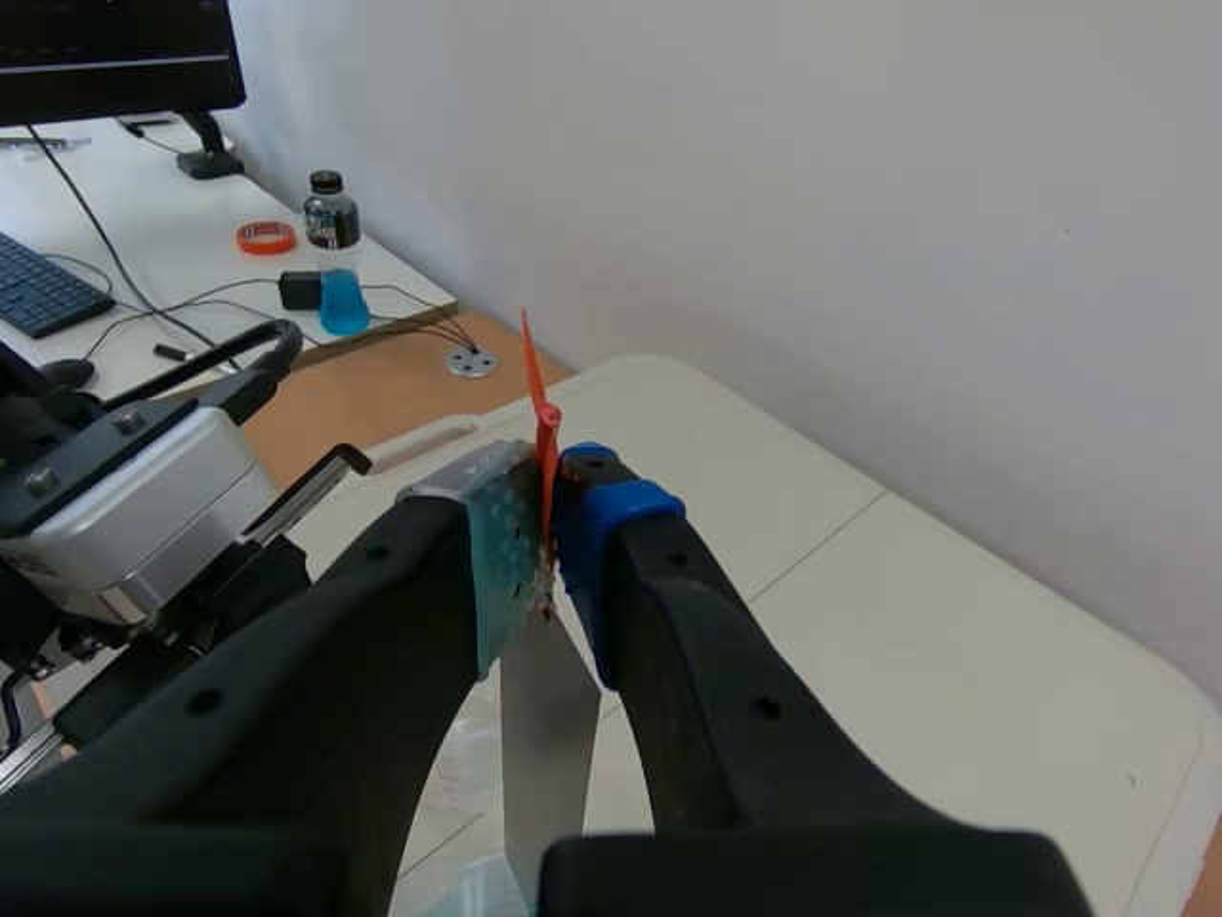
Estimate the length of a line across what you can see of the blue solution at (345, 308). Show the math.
Real size ≈ 9.4 cm
Edge pixels: (345, 270), (345, 335)
Size in pixels = 335 − 270 = 65 px
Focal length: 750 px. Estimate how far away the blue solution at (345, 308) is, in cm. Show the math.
Distance = focal length × real size / size in pixels = 750 × 9.4 / 65 = 108.5 cm
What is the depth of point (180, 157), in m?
1.489
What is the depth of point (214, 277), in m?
1.173
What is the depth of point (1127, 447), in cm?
59.9
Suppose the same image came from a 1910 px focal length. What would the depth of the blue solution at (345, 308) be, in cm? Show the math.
Distance = focal length × real size / size in pixels = 1910 × 9.4 / 65 = 276.2 cm
